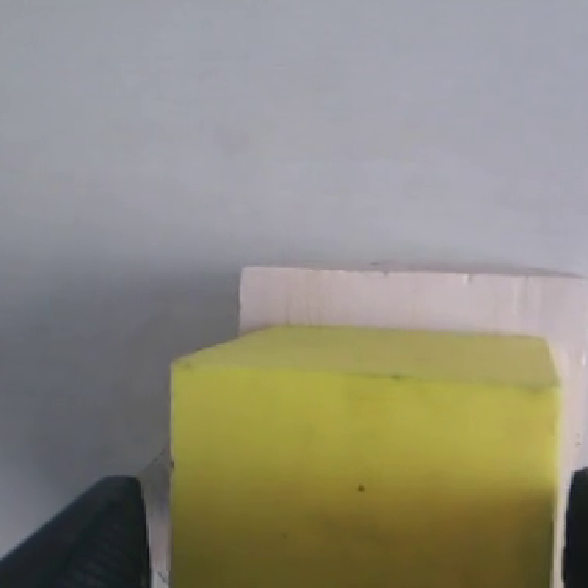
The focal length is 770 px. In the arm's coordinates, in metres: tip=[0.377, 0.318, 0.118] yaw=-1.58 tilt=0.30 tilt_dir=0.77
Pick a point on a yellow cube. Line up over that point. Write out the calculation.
Yellow cube: pixel (366, 482)
Spot straight below the gripper: (357, 531)
Gap right in the image ≈ 0.002 m
Gap up in the image ≈ 0.009 m
Image right, in the arm's axes = (cos(yaw), sin(yaw)) = (cos(-1.58), sin(-1.58)) = (-0.009, -1.000)
Image up, in the arm's axes = (-sin(yaw), cos(yaw)) = (1.000, -0.009)
Move = gap right * image right + gap up * image up = 0.002 * (-0.009, -1.000) + 0.009 * (1.000, -0.009) = (0.009, -0.002) m
Goal = tip + move = (0.377, 0.318) + (0.009, -0.002) = (0.386, 0.316) m
Distance to move = sqrt(0.009^2 + (-0.002)^2) = 0.009 m
Lined up before the move (within 0.02 m)? 0.009 < 0.02, so yes
